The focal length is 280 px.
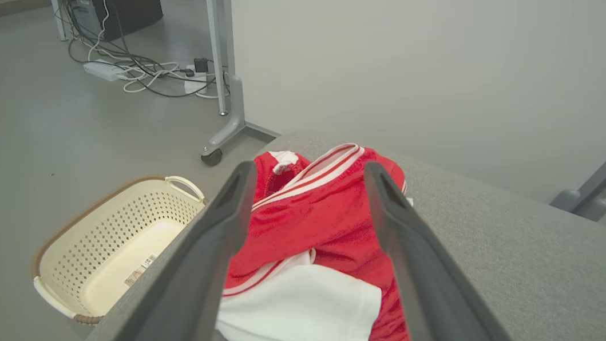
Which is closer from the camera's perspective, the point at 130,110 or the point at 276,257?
the point at 276,257

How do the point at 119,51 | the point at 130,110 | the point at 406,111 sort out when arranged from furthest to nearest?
the point at 119,51, the point at 130,110, the point at 406,111

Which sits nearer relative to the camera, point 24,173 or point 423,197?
point 423,197

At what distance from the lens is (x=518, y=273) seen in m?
0.317

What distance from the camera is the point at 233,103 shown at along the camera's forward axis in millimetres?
972

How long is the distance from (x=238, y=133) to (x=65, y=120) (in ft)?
2.206

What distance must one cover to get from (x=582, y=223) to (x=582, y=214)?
37.2 cm

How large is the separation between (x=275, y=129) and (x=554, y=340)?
33.59 inches

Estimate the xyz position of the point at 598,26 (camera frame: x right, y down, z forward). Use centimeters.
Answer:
(52.5, -25.4, 43.5)

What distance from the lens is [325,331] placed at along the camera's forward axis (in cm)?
20.6

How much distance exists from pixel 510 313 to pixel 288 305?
24.2 centimetres

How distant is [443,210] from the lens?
38.5cm

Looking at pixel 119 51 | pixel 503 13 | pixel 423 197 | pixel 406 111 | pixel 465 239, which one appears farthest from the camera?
pixel 119 51

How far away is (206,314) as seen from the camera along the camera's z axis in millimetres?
67

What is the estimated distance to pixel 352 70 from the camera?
710 millimetres

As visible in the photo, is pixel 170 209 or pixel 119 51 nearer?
pixel 170 209

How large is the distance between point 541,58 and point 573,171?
11.42 inches

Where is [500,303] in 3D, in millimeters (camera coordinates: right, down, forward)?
(208, 140, 290)

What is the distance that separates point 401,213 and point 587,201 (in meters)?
0.856

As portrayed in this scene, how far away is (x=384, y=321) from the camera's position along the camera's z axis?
240mm

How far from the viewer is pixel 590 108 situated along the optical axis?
0.515m

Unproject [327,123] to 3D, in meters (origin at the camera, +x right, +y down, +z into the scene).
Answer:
(0.074, -0.145, 0.853)

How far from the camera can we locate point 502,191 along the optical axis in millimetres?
436
